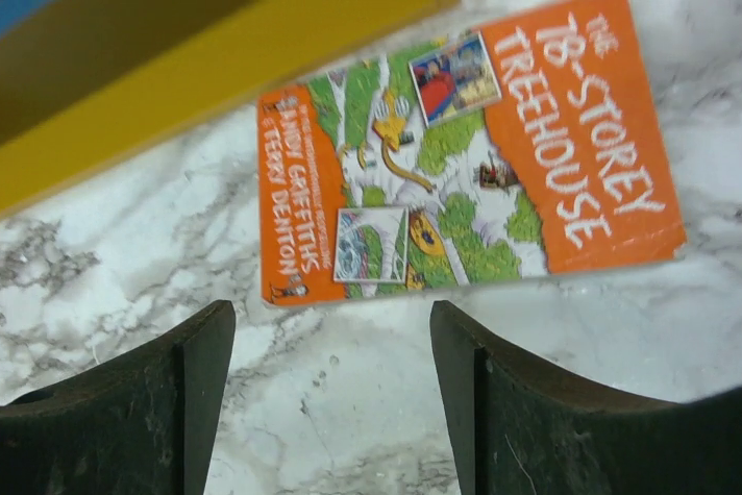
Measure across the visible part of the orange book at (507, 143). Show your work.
Actual span ≈ 19.6 cm
Edges: (259, 175), (657, 125)
Span in pixels = sqrt((657 - 259)^2 + (175 - 125)^2) = 401 px
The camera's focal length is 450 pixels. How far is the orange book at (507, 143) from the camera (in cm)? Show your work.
Distance from the camera = focal length * actual span / span in pixels = 450 * 19.6 / 401 = 22.0 cm
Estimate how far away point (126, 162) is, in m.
0.343
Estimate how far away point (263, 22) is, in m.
0.289
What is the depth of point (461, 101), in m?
0.224
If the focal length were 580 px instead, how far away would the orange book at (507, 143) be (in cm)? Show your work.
Distance from the camera = focal length * actual span / span in pixels = 580 * 19.6 / 401 = 28.3 cm
